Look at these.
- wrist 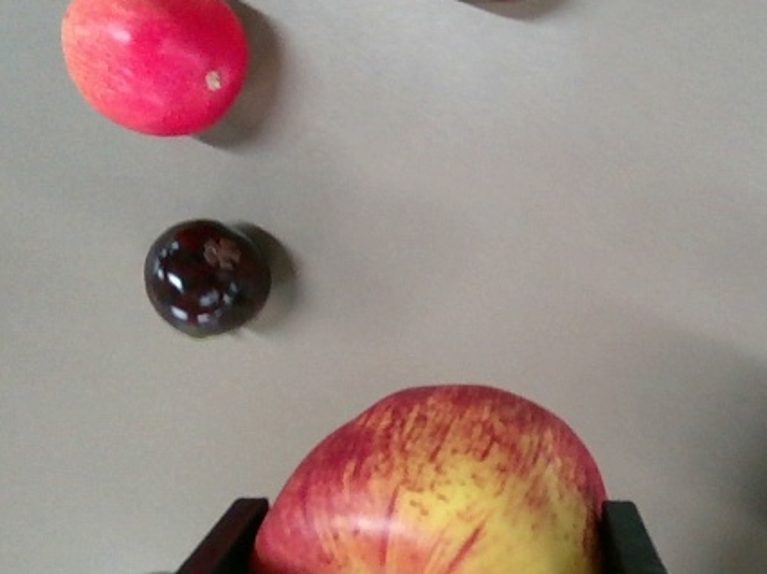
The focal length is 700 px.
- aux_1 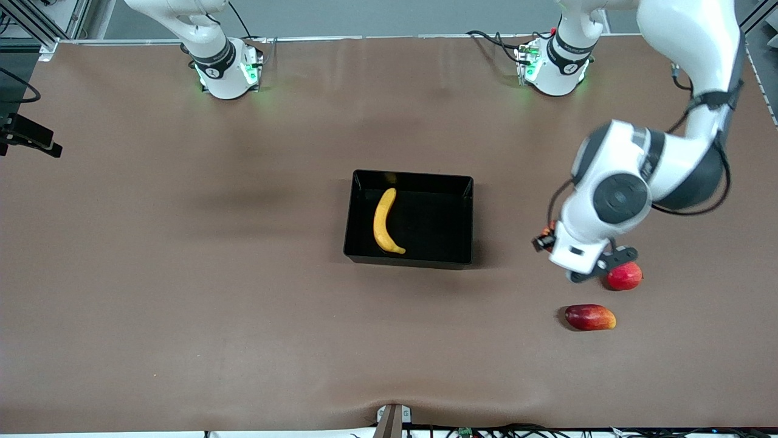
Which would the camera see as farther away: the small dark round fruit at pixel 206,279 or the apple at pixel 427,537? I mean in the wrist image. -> small dark round fruit
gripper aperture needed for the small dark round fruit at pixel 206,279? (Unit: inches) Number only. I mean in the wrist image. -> 2.3
